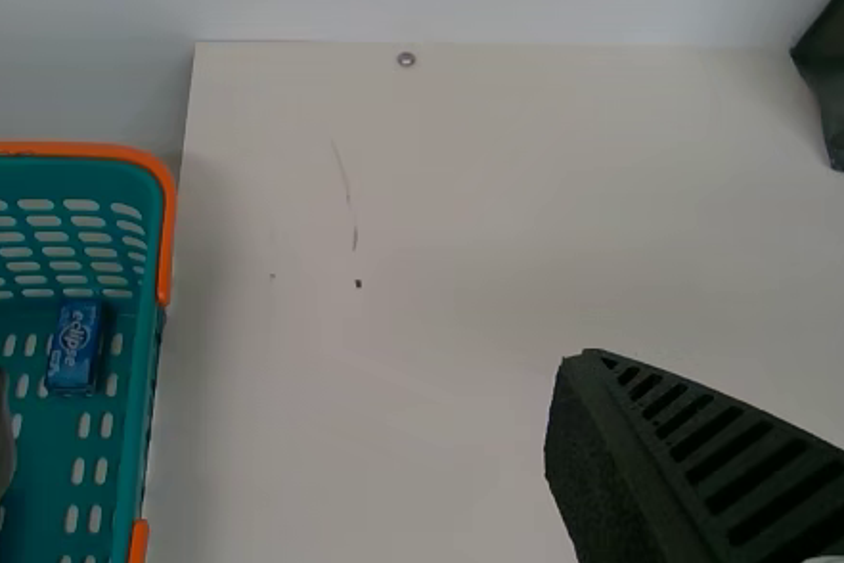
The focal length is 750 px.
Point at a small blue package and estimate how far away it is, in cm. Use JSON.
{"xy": [77, 332], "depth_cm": 61.2}
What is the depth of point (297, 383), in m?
0.47
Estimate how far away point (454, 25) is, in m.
0.59
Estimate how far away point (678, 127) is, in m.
0.56
